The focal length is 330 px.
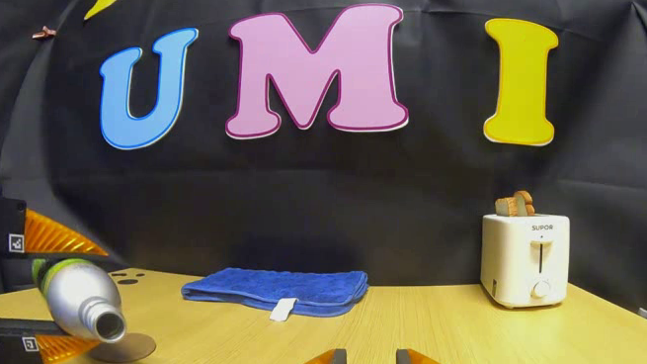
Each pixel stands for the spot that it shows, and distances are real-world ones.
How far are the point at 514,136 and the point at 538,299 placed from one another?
0.361m

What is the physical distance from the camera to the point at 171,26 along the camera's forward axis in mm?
641

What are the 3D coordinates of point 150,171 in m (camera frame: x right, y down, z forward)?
(-0.428, -0.040, 0.698)

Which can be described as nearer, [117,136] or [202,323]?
[202,323]

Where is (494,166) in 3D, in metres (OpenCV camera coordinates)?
(0.342, -0.043, 0.571)

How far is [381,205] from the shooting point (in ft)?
2.059

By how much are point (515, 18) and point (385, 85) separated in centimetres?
33.7

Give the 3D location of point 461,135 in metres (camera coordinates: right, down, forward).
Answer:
(0.267, -0.111, 0.573)

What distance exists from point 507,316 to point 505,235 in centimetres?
14.7

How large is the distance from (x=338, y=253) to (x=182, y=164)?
0.423m

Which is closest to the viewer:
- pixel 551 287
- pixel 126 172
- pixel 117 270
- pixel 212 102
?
pixel 551 287

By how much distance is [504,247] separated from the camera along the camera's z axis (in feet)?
1.423

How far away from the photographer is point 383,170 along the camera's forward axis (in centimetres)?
61.6

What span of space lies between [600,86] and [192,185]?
93.8 cm

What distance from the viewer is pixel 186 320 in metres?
0.435

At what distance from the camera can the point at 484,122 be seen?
558 mm

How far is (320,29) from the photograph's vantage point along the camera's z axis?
1.931 feet

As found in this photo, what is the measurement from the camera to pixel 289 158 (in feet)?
2.111

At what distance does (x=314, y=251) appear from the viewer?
0.665 metres

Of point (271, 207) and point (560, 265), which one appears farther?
point (271, 207)

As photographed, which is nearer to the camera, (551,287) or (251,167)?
(551,287)

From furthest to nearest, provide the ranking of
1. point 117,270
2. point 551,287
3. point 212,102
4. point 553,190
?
point 117,270 → point 212,102 → point 553,190 → point 551,287

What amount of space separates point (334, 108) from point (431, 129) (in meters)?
0.194
